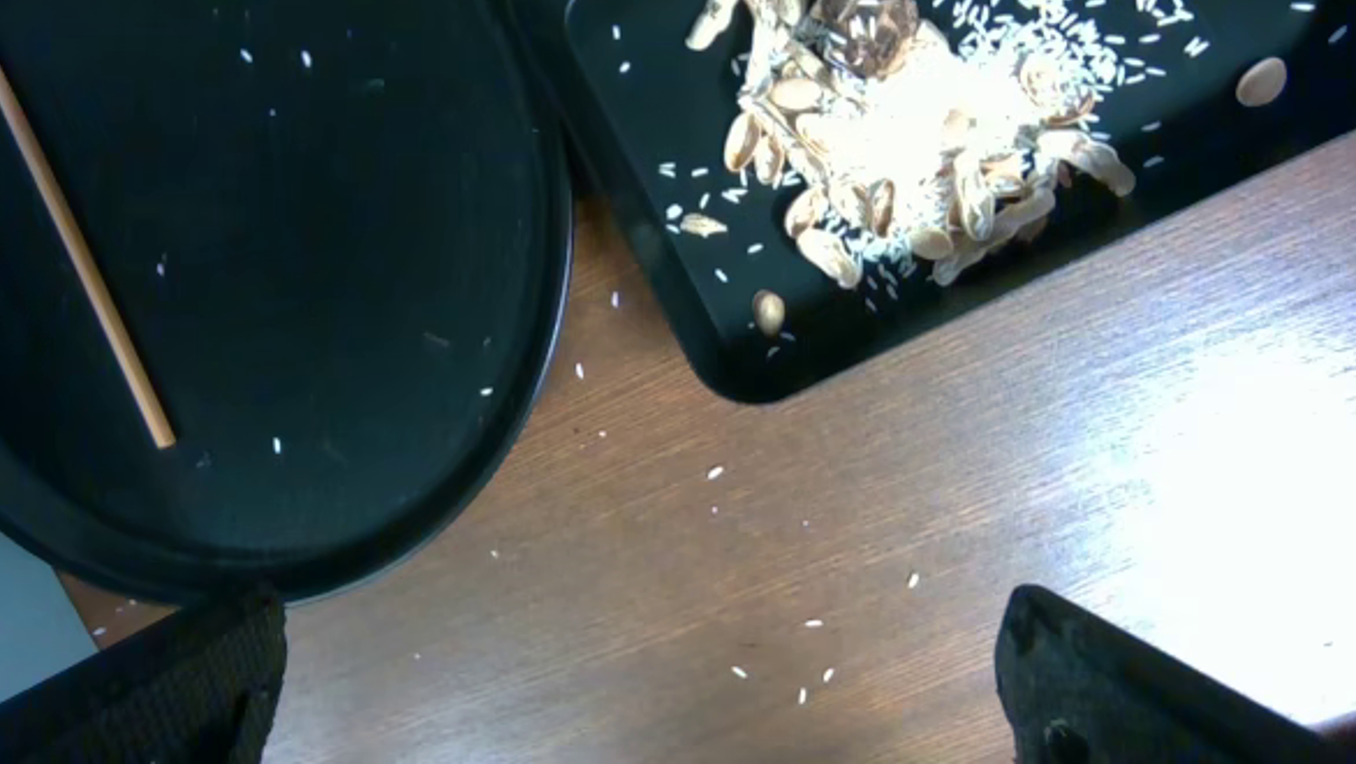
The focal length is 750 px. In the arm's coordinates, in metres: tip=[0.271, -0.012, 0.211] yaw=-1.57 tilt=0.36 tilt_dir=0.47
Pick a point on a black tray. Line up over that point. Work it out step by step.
Black tray: at (651, 114)
Going straight down, the gripper lands at: (722, 387)
Error right in the image ≈ -0.032 m
Error up in the image ≈ 0.104 m
Image right, in the arm's axes = (cos(yaw), sin(yaw)) = (cos(-1.57), sin(-1.57)) = (0.001, -1.000)
Image up, in the arm's axes = (-sin(yaw), cos(yaw)) = (1.000, 0.001)
Move = error right * image right + error up * image up = -0.032 * (0.001, -1.000) + 0.104 * (1.000, 0.001) = (0.104, 0.032) m
Goal = tip + move = (0.271, -0.012) + (0.104, 0.032) = (0.375, 0.020) m
Distance to move = sqrt(0.104^2 + 0.032^2) = 0.109 m
Already lined up (within 0.02 m)? 0.109 >= 0.02, so no
